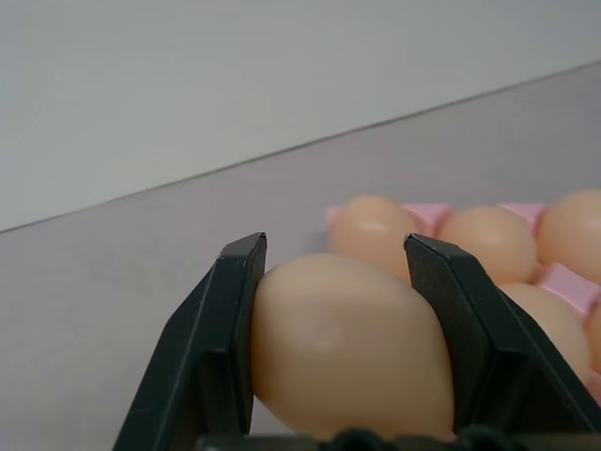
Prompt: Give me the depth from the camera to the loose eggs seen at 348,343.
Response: approximately 2.7 in

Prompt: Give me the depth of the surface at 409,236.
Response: approximately 4.2 in

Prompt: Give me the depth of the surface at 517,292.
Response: approximately 5.1 in

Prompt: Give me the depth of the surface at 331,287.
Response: approximately 3.0 in

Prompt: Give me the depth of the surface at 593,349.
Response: approximately 4.9 in

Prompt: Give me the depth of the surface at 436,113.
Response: approximately 10.9 in

